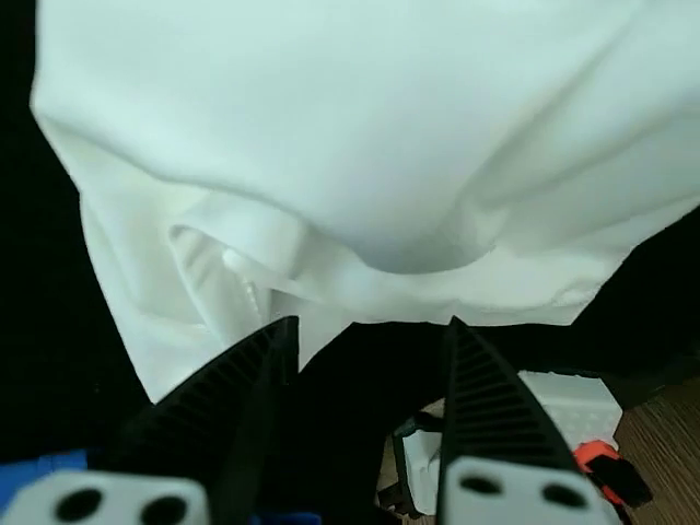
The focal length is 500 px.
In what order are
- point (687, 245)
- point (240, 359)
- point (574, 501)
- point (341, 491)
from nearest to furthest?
1. point (574, 501)
2. point (240, 359)
3. point (687, 245)
4. point (341, 491)

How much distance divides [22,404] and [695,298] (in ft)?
0.852

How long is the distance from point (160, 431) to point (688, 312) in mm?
201

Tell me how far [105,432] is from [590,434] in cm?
20.8

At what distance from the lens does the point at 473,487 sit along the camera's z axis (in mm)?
81

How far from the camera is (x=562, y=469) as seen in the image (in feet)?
0.274

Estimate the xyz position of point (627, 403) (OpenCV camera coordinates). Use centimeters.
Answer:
(13.2, 6.8, 22.8)

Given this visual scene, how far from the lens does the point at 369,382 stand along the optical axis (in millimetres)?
207

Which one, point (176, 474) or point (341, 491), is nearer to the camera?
point (176, 474)

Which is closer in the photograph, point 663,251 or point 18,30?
point 18,30

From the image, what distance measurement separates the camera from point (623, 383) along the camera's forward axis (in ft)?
0.721

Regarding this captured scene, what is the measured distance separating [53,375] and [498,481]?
16.5cm

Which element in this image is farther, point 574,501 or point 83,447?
point 83,447

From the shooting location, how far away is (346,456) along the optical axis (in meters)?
0.237

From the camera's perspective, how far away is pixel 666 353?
21.0 centimetres

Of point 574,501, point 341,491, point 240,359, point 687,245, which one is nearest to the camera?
point 574,501

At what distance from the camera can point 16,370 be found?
178 mm

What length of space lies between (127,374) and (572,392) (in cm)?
17.9

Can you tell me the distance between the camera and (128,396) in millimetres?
197

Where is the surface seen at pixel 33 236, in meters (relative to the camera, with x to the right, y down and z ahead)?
(-0.092, -0.005, 0.151)

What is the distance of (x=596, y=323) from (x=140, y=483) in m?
0.177

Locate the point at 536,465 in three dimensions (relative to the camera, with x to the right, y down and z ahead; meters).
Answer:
(0.034, 0.036, 0.084)

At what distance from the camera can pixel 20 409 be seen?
0.189m
